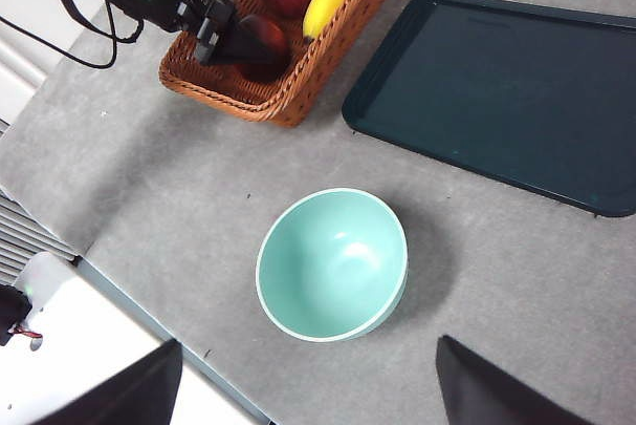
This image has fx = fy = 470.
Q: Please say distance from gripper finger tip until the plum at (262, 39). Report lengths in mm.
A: 421 millimeters.
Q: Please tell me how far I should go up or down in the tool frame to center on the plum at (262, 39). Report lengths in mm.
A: Up: 86 millimeters.
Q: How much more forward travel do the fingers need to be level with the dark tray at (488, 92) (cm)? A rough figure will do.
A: 32 centimeters.
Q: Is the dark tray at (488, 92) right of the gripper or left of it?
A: Right.
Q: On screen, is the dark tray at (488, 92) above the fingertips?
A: Yes.
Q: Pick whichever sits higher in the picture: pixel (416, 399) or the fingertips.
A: The fingertips.
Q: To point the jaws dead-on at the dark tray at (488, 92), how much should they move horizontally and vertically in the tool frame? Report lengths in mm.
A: Right: 153 millimeters, up: 42 millimeters.
